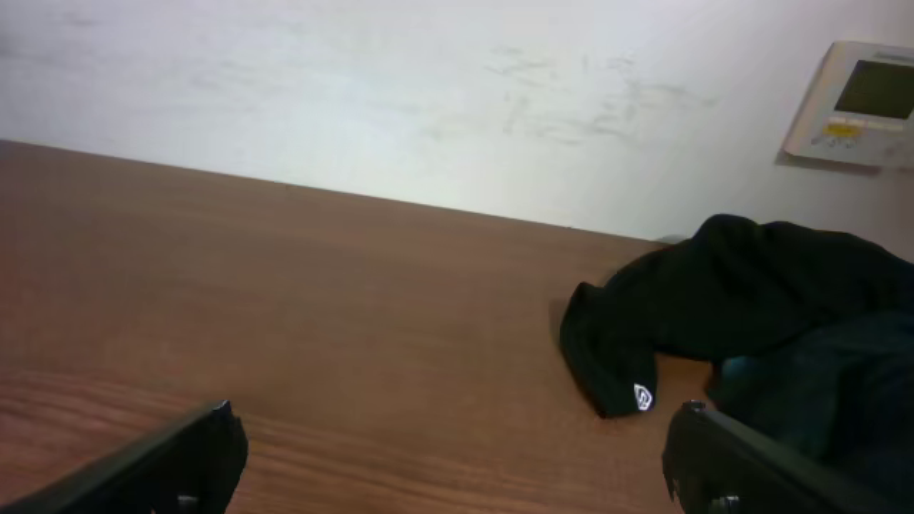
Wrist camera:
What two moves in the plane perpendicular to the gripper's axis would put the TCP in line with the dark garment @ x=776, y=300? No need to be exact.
right by 27 cm and down by 12 cm
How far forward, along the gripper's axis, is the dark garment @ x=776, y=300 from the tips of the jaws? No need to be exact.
approx. 27 cm
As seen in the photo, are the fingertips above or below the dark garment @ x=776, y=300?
below
